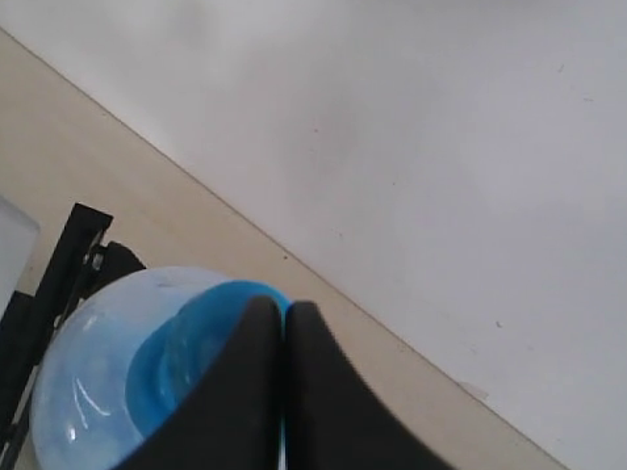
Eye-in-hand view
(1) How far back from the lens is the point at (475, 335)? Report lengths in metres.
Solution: Close to 0.476 m.
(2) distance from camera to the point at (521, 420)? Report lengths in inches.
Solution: 17.2 in from the camera.
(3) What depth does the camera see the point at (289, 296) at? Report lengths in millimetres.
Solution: 455 mm from the camera.
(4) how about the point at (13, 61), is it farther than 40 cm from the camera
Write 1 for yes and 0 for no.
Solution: 1
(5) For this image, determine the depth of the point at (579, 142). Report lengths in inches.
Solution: It's about 14.0 in away.
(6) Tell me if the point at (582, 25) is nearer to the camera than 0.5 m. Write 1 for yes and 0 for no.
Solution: 1
